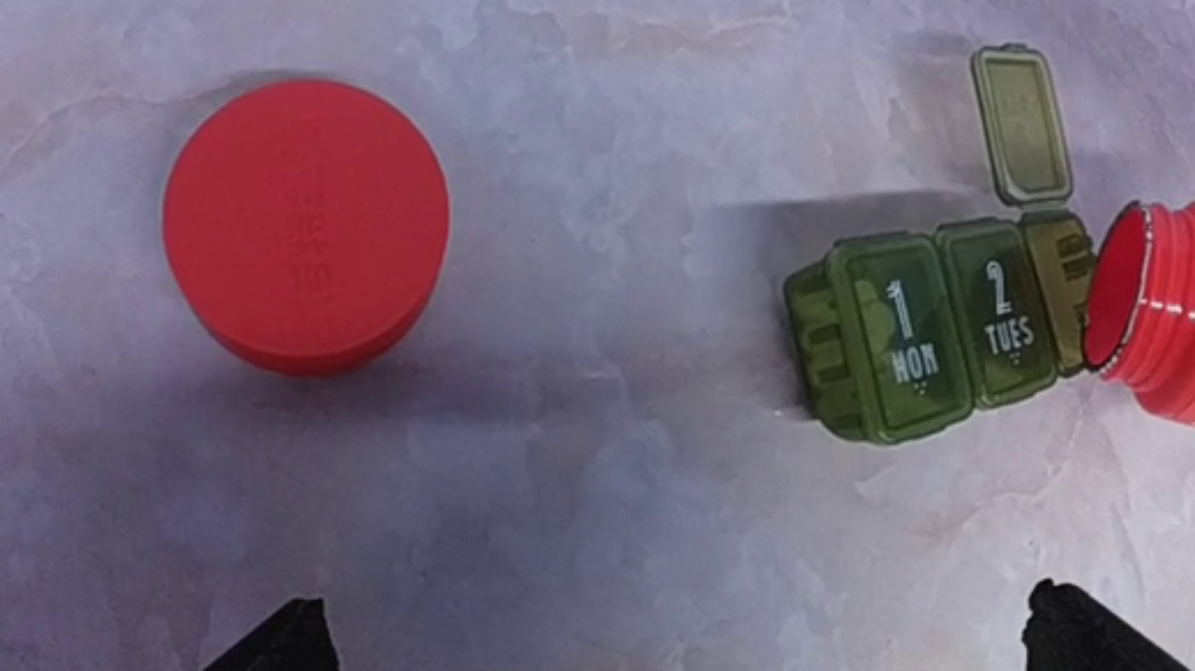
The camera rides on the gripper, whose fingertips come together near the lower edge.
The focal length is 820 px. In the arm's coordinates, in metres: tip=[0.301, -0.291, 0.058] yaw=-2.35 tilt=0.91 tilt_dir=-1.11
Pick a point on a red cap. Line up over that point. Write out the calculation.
Red cap: at (307, 192)
Going straight down, the gripper lands at: (573, 623)
Gap right in the picture ≈ -0.054 m
Gap up in the picture ≈ 0.069 m
Picture right, in the arm's axes = (cos(yaw), sin(yaw)) = (cos(-2.35), sin(-2.35)) = (-0.703, -0.711)
Picture up, in the arm's axes = (-sin(yaw), cos(yaw)) = (0.711, -0.703)
Move = gap right × picture right + gap up × picture up = -0.054 × (-0.703, -0.711) + 0.069 × (0.711, -0.703) = (0.087, -0.010) m
New position = tip + move = (0.301, -0.291) + (0.087, -0.010) = (0.388, -0.301) m
Distance to move = √(0.087² + (-0.010)²) = 0.088 m
Lined up before moving (within 0.02 m)? 0.088 ≥ 0.02, so no
